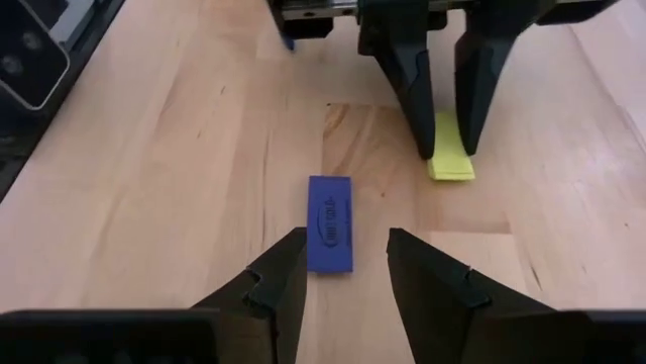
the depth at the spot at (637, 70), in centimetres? 22.5
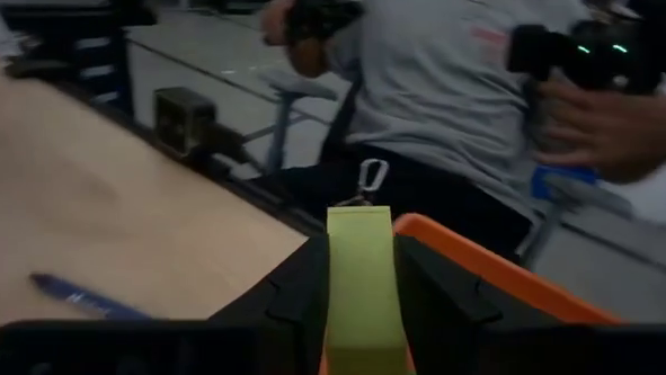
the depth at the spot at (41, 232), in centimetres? 22.2
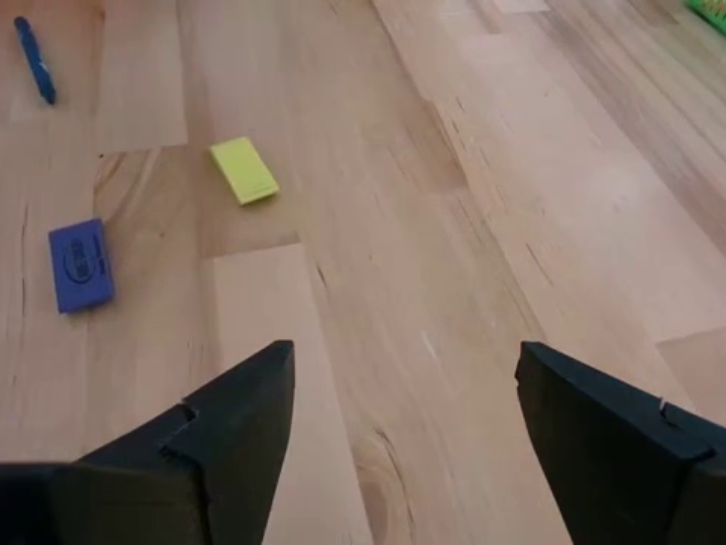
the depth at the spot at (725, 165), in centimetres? 28.4
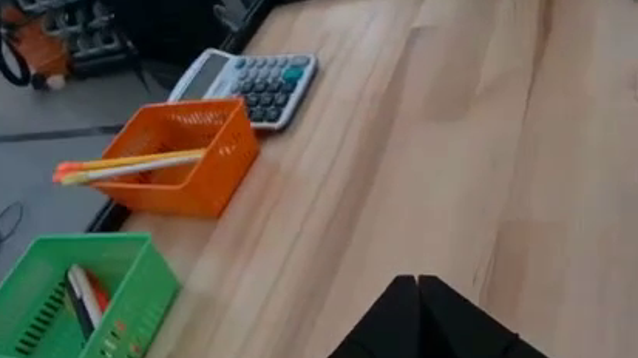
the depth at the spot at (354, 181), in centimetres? 42.4
